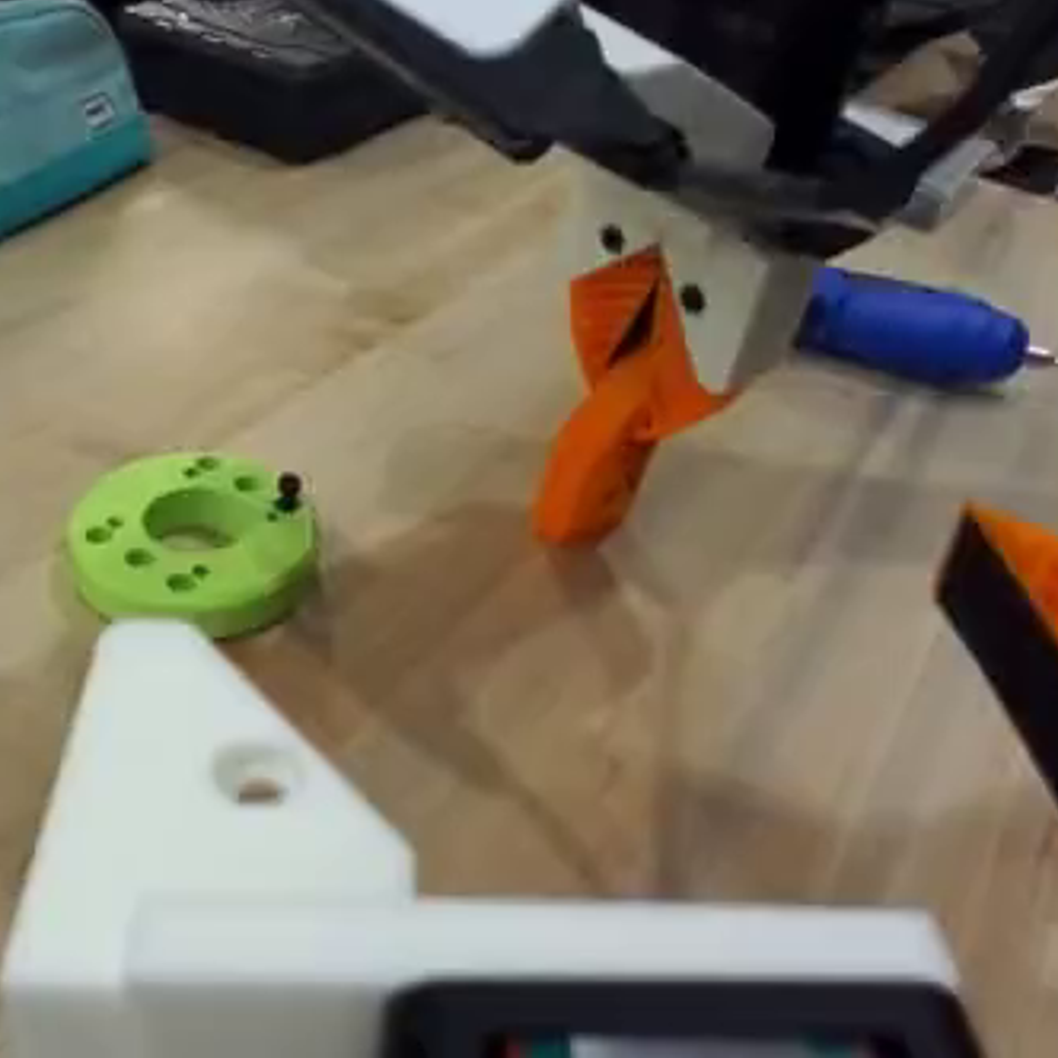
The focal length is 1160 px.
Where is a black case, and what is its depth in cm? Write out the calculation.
Location: (243, 68)
Edge pixels: (119, 16), (392, 123)
Size in the image = √((392 - 119)² + (123 - 16)²) = 293 px
Real size ≈ 19.1 cm
Distance = focal length × real size / size in the image = 1160 × 19.1 / 293 = 75.6 cm
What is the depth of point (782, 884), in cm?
34.4
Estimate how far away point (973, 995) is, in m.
0.32
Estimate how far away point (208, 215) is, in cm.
67.1
